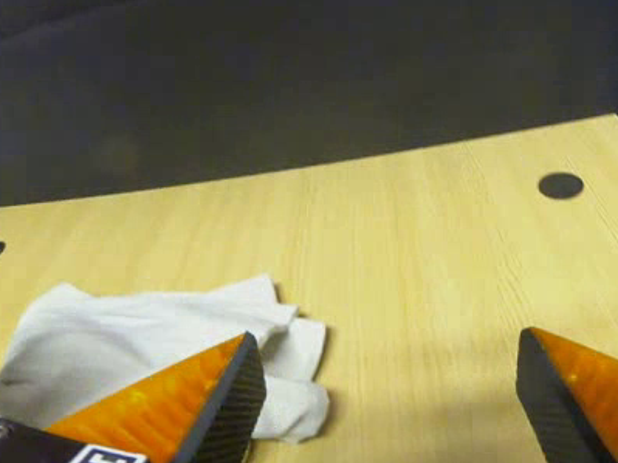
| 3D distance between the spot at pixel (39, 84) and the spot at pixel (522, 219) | 27.1 inches. |
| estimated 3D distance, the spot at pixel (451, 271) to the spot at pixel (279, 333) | 7.1 inches. |
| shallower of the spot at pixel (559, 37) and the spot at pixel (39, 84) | The spot at pixel (559, 37). |
